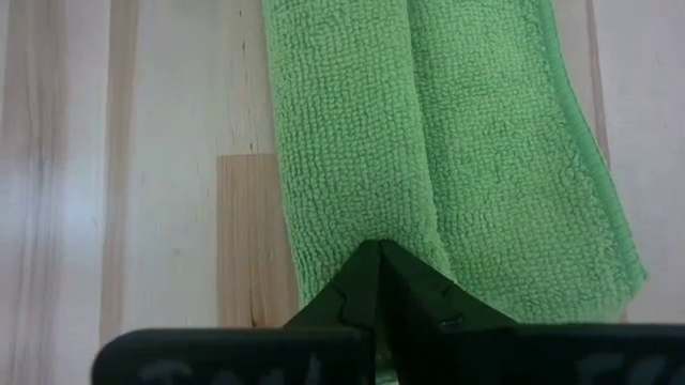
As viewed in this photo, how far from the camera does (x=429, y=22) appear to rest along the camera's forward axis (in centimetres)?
10.7

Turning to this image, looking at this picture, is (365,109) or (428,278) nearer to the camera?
(428,278)

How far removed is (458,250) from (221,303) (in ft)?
0.239

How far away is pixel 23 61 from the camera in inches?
4.53

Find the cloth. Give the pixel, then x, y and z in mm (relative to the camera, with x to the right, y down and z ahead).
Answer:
(364, 187), at (6, -2, 100)

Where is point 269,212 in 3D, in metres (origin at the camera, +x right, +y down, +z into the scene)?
(-0.023, 0.005, 0.106)

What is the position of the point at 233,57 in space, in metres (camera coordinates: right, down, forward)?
(-0.035, -0.043, 0.109)

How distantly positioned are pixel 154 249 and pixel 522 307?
0.111m

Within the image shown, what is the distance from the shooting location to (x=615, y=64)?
9.9cm

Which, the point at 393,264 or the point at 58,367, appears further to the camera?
the point at 58,367

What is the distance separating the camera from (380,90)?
102 millimetres

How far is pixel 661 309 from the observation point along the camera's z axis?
3.76 inches

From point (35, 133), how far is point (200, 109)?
57mm

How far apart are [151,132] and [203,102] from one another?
2.0cm

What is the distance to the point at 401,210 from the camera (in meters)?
0.100

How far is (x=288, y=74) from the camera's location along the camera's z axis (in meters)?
0.104

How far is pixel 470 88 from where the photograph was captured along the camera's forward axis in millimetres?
105
